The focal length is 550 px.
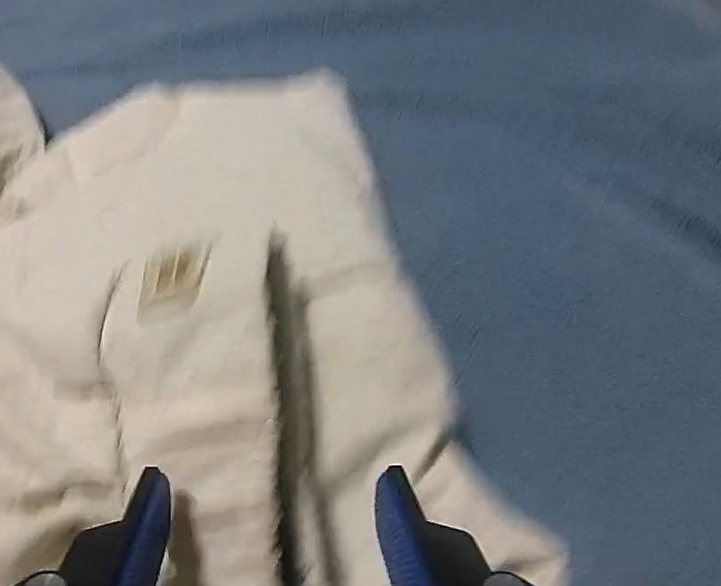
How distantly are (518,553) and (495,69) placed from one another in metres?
0.23

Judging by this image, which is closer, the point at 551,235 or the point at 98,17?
the point at 551,235

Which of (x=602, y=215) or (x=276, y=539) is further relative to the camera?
(x=602, y=215)

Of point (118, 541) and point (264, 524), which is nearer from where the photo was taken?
point (118, 541)

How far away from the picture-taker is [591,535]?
144 mm

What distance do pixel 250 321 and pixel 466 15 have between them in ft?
0.79

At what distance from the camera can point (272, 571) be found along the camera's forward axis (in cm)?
11.4

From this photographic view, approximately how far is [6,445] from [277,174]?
13.3 cm

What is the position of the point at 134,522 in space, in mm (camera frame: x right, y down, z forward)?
(-40, 41, 87)

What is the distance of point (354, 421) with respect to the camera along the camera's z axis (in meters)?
0.14

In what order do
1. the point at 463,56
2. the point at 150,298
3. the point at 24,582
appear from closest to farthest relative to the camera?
the point at 24,582
the point at 150,298
the point at 463,56

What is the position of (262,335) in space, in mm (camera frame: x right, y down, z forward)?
(-26, 11, 143)

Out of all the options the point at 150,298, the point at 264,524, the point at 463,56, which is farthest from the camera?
the point at 463,56

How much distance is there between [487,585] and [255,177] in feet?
0.51

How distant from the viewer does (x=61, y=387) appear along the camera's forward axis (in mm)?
156

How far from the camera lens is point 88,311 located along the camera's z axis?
0.17m

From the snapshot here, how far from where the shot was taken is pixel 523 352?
18.2cm

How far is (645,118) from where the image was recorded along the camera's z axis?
0.755 feet

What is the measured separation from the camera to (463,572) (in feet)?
0.27

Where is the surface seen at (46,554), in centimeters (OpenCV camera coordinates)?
(-9.1, 7.7, 13.0)

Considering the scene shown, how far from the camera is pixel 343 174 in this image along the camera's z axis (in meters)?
0.19

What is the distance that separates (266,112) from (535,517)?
180 mm

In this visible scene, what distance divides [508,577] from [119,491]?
0.11 metres
